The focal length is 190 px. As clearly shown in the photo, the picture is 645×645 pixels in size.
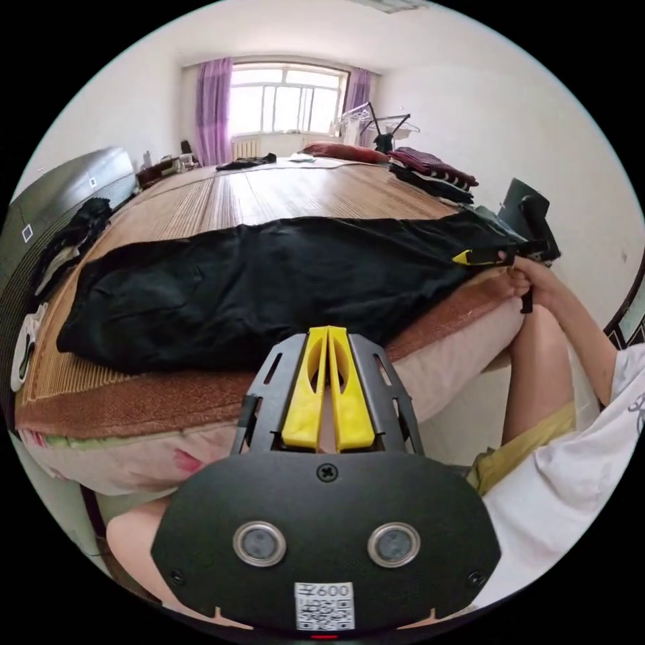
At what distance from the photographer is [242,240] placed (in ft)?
1.368

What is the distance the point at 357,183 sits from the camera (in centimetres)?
98.4

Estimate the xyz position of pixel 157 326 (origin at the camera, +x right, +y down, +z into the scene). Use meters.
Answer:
(-0.281, -0.002, 0.242)

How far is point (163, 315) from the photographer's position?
0.830 ft

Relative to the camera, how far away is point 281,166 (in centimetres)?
125.5

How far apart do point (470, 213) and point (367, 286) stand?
91.4cm

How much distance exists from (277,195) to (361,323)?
76.9 cm

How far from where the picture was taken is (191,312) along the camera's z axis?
0.273m

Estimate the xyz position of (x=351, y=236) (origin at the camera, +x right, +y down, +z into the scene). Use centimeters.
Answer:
(7.1, -24.9, 48.0)

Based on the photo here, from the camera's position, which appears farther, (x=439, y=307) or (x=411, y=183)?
(x=411, y=183)

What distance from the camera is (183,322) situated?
0.258 metres

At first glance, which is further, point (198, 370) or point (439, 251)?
point (439, 251)

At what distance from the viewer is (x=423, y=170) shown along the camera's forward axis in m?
0.864

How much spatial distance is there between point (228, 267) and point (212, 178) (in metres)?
1.398

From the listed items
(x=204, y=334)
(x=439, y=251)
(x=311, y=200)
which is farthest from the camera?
(x=311, y=200)

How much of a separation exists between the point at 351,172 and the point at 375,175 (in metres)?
0.203

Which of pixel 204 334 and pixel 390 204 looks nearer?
pixel 204 334

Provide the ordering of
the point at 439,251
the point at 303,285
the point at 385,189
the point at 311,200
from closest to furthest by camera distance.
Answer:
the point at 303,285, the point at 439,251, the point at 311,200, the point at 385,189

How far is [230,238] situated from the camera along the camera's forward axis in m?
0.423

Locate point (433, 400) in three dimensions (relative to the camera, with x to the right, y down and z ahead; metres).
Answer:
(0.226, 0.152, 0.342)

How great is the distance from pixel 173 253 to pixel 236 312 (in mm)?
327

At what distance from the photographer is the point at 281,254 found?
39.6cm
